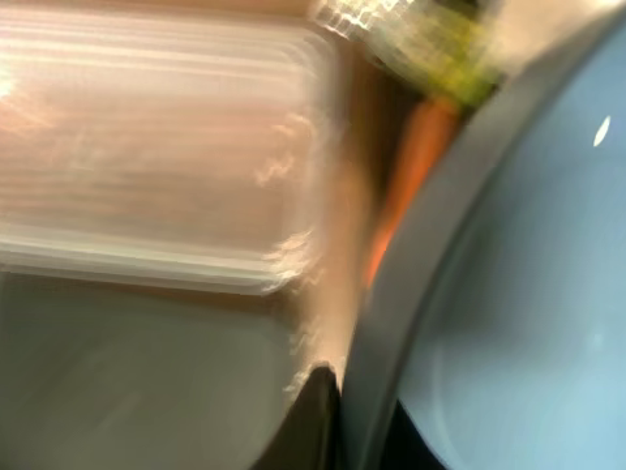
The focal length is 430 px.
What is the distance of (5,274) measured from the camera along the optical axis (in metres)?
0.35

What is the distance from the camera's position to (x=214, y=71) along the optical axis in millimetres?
331

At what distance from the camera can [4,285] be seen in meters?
0.35

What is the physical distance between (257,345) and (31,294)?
18.1 cm

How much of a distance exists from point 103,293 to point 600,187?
332 millimetres

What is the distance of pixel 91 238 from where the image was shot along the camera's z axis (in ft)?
1.11

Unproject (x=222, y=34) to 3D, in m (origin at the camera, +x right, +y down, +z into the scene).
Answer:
(-0.069, -0.154, 0.332)

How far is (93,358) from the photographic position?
0.33m

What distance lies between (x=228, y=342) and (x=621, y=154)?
0.903ft

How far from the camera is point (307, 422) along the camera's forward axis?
2.64 inches

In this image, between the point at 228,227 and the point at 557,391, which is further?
the point at 228,227

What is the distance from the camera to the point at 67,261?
1.117 feet

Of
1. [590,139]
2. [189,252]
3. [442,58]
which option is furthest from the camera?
[189,252]

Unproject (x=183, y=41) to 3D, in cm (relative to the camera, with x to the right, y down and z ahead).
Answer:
(-10.0, -15.1, 33.7)

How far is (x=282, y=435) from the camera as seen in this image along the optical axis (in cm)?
6.4

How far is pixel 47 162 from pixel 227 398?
23.1 cm

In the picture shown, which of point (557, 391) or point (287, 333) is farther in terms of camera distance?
point (287, 333)
